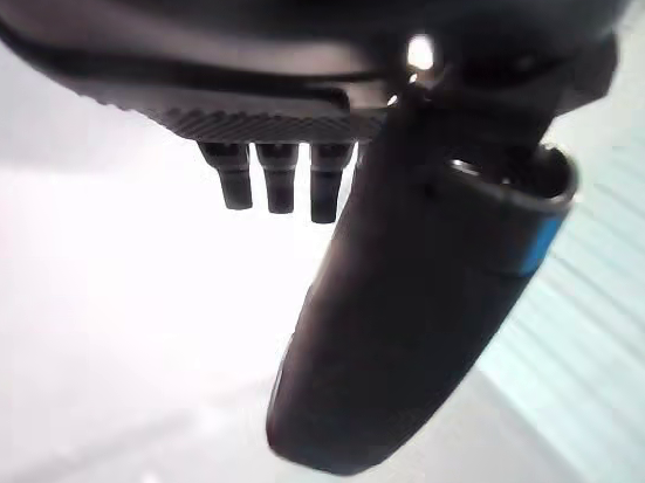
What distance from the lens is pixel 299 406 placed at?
75 mm

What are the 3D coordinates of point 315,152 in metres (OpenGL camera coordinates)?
(-0.003, 0.034, -0.135)

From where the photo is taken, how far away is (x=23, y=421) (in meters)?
0.487

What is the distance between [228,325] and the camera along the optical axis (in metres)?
0.712

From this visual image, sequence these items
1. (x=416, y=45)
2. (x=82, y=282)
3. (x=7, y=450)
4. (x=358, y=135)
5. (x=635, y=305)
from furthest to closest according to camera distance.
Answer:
(x=635, y=305), (x=82, y=282), (x=7, y=450), (x=358, y=135), (x=416, y=45)

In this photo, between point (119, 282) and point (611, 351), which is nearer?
point (119, 282)

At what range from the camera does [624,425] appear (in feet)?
4.003

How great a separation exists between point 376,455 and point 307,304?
0.142ft

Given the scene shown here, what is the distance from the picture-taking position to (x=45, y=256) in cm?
57.8

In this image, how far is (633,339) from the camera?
4.023ft

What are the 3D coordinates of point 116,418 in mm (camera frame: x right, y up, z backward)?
(-331, -285, -547)

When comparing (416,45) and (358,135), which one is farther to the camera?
(358,135)

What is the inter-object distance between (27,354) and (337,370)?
0.653 metres

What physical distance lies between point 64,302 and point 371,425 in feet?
2.181

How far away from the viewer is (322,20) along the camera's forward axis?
0.144 feet

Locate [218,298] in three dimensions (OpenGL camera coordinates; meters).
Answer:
(-0.218, -0.120, -0.723)

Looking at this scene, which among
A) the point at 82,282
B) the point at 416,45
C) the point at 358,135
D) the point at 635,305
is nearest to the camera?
the point at 416,45

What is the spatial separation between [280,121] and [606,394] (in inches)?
65.38

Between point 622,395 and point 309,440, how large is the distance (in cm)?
163.4

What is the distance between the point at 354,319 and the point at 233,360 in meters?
0.693

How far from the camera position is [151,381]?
594 millimetres

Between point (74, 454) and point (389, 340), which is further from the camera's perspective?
point (74, 454)

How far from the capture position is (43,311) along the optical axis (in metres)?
0.547
